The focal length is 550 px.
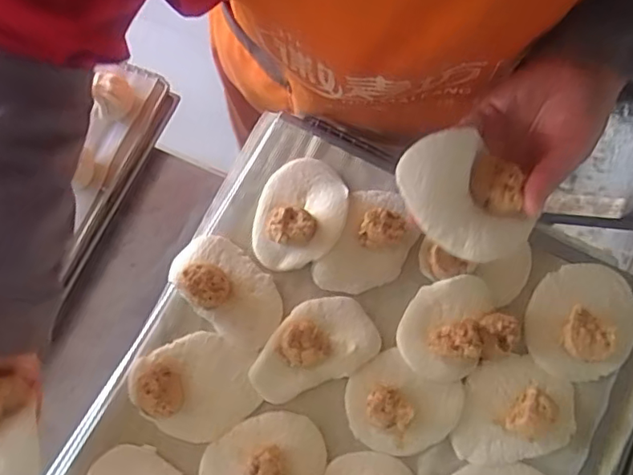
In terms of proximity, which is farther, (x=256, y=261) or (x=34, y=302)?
(x=256, y=261)

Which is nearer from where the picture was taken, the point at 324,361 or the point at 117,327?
the point at 324,361

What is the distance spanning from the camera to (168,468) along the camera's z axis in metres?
0.471

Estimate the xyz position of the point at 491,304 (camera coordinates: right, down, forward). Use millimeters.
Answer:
(157, 60, 496)

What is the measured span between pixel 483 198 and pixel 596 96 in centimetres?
10.7

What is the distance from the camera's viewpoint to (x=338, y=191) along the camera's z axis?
20.66 inches

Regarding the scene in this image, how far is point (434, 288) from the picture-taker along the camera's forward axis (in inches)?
19.68

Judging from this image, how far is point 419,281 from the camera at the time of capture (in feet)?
1.680

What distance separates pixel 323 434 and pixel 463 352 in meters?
0.140

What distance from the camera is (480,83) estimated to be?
1.353ft

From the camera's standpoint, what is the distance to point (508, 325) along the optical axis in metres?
0.481

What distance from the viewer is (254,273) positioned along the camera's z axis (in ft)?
1.672

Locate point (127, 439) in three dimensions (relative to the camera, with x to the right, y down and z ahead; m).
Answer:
(-0.163, 0.174, 0.478)

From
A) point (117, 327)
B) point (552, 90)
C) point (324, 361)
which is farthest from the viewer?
point (117, 327)

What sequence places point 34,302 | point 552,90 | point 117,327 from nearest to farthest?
point 552,90 < point 34,302 < point 117,327

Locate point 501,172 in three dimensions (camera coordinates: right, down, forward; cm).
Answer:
(12.5, -4.4, 37.4)

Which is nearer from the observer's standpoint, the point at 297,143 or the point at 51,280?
the point at 51,280

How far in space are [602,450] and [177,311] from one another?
39.0 centimetres

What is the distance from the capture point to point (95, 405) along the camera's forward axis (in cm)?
52.2

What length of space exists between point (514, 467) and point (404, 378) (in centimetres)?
11.4

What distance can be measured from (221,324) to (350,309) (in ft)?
0.388

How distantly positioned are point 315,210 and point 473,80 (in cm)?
18.6

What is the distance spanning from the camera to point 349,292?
20.03 inches
